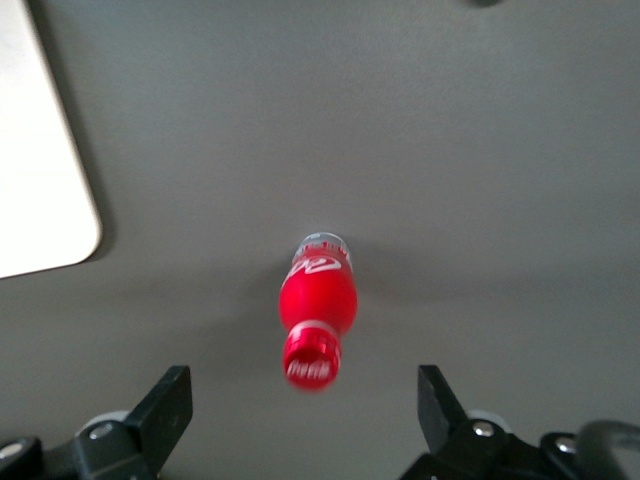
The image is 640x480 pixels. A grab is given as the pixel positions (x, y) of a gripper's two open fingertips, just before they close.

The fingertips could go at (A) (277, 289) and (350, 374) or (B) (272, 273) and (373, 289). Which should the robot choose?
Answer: A

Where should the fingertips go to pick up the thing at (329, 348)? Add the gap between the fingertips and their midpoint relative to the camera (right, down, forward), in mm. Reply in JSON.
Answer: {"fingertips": [[268, 332], [358, 336]], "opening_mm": 48, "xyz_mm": [-6, 49, 202]}

